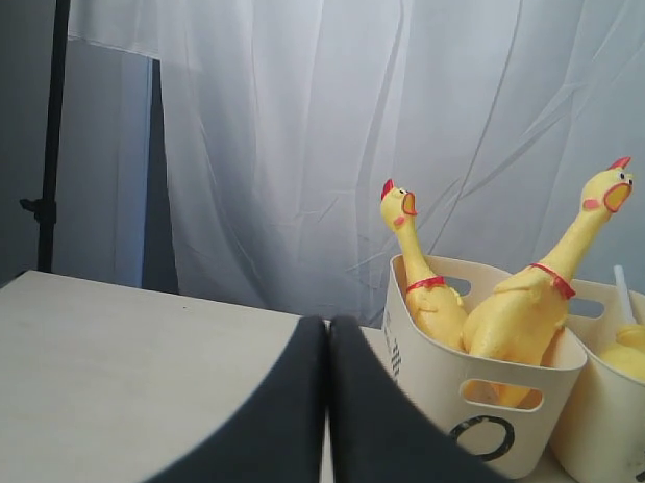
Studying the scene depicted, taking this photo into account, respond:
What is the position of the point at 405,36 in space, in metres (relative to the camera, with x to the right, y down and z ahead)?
(0.125, -0.307, 0.758)

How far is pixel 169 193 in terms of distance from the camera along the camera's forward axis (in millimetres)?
1013

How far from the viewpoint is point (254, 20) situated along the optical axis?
2.597ft

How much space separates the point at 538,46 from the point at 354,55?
269mm

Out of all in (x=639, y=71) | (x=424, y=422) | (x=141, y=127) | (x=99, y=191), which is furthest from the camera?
(x=99, y=191)

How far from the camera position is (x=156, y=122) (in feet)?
3.297

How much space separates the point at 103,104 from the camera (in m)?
1.011

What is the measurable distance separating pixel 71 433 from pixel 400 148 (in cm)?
58.8

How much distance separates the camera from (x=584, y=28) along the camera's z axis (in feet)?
2.406

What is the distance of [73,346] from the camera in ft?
2.066

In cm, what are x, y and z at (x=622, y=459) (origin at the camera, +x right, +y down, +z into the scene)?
(29.3, 21.3, 51.7)

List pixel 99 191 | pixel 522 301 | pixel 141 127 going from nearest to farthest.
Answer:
1. pixel 522 301
2. pixel 141 127
3. pixel 99 191

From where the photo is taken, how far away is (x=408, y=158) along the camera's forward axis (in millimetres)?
828

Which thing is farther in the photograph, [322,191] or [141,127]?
[141,127]

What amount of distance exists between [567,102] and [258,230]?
55.6 centimetres

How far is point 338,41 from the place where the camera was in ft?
2.542

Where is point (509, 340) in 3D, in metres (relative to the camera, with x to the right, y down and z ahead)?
(0.189, 0.101, 0.530)

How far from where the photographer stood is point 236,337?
704 millimetres

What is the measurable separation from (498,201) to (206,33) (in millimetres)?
552

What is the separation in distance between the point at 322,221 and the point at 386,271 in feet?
0.471

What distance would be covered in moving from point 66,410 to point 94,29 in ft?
2.055

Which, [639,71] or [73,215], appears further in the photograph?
[73,215]
